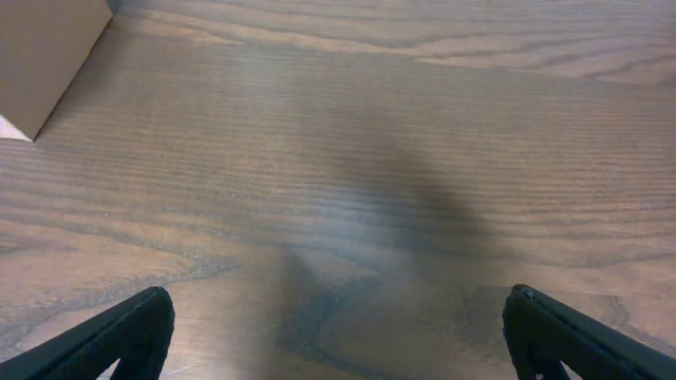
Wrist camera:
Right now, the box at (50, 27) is 27 centimetres from the gripper tips.
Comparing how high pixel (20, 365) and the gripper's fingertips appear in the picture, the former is lower.
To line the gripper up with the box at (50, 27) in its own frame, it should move 19 centimetres to the left and 7 centimetres up.
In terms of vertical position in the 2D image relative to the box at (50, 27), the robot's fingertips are further down.
